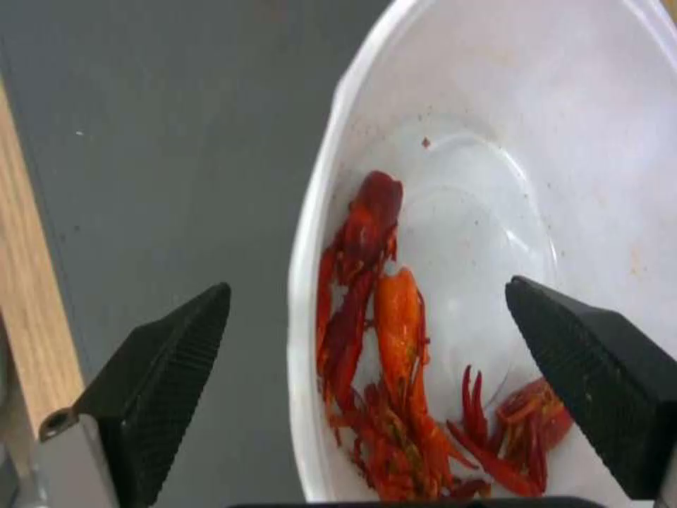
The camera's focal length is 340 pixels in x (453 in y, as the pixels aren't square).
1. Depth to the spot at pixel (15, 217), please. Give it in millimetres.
I'd say 152 mm.
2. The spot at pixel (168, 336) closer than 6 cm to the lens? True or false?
False
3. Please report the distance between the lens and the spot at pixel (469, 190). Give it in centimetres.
22.8 cm, roughly.
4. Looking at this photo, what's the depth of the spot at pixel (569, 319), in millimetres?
91 mm or so.
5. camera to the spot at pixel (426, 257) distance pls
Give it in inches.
Somewhere near 8.5 in.
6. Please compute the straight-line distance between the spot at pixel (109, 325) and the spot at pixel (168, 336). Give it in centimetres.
Around 9.6 cm, point to point.
